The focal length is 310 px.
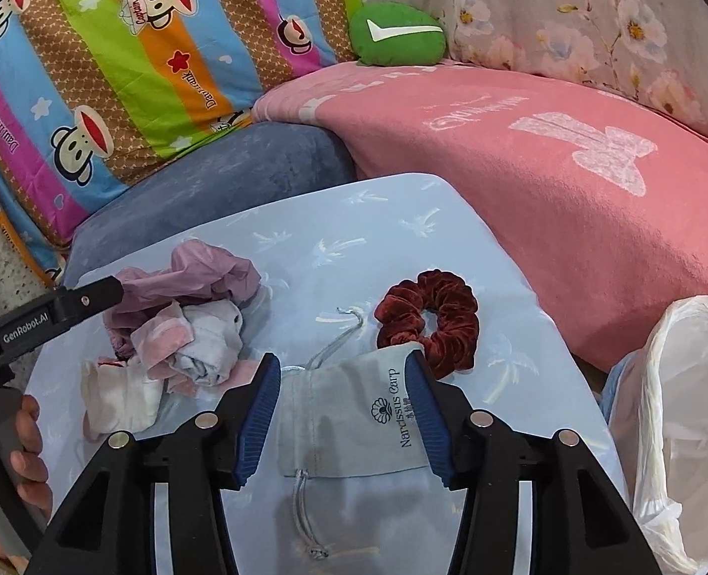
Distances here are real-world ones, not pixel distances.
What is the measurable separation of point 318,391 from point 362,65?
1110 millimetres

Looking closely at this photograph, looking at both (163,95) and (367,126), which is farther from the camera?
(163,95)

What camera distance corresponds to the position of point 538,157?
0.960 feet

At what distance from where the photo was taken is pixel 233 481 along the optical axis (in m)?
0.062

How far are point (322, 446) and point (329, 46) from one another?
117.6 centimetres

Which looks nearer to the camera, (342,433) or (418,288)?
(342,433)

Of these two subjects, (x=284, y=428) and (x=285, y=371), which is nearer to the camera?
(x=284, y=428)

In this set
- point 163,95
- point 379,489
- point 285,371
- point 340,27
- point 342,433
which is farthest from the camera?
point 340,27

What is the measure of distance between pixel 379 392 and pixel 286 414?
0.224 feet

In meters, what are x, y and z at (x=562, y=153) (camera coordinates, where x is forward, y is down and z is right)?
(0.284, -0.159, 0.252)

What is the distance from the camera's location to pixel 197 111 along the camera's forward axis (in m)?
0.719

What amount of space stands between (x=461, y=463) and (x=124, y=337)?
0.257 m

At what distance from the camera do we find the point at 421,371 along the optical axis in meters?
0.105

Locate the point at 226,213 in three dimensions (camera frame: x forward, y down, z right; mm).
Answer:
(572, -149, -254)

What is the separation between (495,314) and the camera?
0.219 metres

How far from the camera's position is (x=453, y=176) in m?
0.397

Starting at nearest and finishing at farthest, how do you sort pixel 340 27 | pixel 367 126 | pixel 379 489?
pixel 379 489, pixel 367 126, pixel 340 27

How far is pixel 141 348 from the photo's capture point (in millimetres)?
181

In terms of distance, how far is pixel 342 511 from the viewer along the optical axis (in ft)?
0.469

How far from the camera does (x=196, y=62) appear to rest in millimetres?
616

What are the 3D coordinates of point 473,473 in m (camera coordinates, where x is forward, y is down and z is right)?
(0.064, 0.047, 0.031)

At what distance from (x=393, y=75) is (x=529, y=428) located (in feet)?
2.874

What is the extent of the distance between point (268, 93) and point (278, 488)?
103.3 centimetres
